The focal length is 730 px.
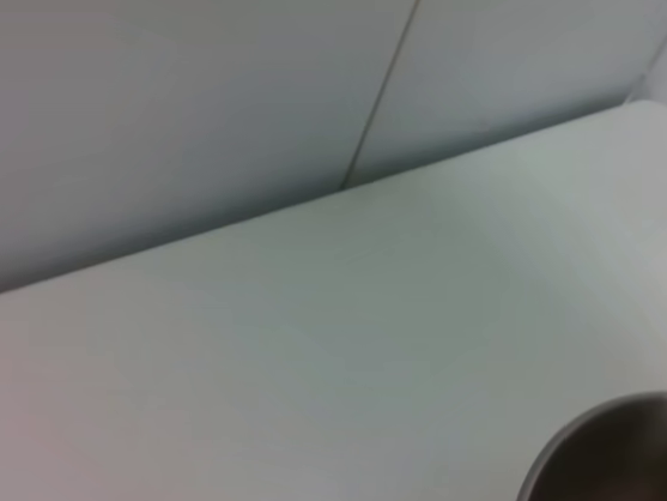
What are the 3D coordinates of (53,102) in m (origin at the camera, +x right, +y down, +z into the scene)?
(-0.105, -0.055, 0.275)

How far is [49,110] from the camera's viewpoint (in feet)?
0.908

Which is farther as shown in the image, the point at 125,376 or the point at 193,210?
the point at 193,210

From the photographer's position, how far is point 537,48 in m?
0.510

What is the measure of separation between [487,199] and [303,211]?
0.134 meters

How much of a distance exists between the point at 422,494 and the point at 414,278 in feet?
0.423

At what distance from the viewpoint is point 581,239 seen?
0.472 m

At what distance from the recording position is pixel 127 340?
31.0 centimetres

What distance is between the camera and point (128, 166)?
1.057 ft

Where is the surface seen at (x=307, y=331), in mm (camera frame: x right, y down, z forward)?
(-12, 38, 344)

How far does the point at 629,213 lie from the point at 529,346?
0.182 metres

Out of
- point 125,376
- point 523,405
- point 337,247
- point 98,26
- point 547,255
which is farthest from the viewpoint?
point 547,255

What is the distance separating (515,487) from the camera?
314 mm

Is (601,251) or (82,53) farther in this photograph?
(601,251)

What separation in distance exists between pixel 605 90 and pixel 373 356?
0.423 metres

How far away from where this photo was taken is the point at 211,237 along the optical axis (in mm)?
369

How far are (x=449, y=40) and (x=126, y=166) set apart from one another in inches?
8.23

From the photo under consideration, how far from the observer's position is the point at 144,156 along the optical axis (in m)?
0.324

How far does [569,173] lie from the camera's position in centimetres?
53.1

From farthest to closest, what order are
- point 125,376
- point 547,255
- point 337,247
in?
1. point 547,255
2. point 337,247
3. point 125,376

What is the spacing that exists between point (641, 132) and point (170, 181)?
43.6cm

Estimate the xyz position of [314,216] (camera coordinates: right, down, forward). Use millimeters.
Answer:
(-11, -19, 409)

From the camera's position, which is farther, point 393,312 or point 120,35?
point 393,312
